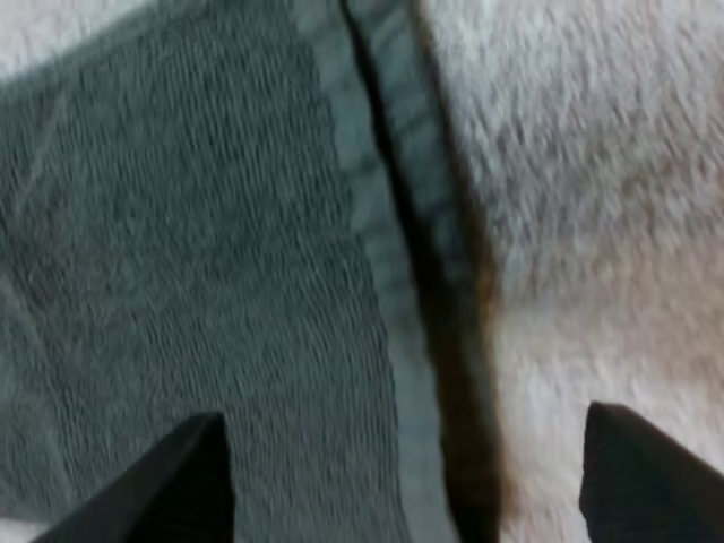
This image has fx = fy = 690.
* **farther of the spot at pixel [180, 156] and the spot at pixel [499, 346]:** the spot at pixel [180, 156]
* **greater camera distance (the spot at pixel [26, 96], the spot at pixel [198, 17]):** the spot at pixel [26, 96]
* **lens-to-spot at pixel [60, 164] distance:** 22.0 centimeters
* **the spot at pixel [180, 156] distance from the spot at pixel [198, 17]:** 3.8 centimeters
* **distance from the spot at pixel [66, 430] to the spot at pixel [204, 442]:** 18.0 centimeters
